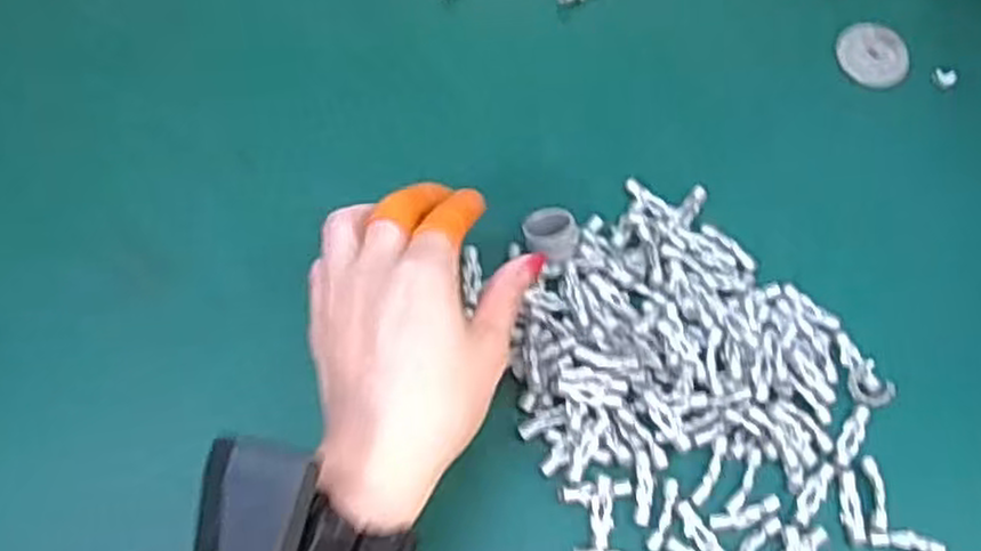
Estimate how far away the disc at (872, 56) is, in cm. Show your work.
Endpoints: (835, 56), (910, 57)
Physical size ≈ 4.6 cm
Size in pixels = √((910 − 835)² + (57 − 56)²) = 75 px
Focal length ≈ 860 px
Depth = focal length × physical size ÷ size in pixels = 860 × 4.6 ÷ 75 = 52.7 cm
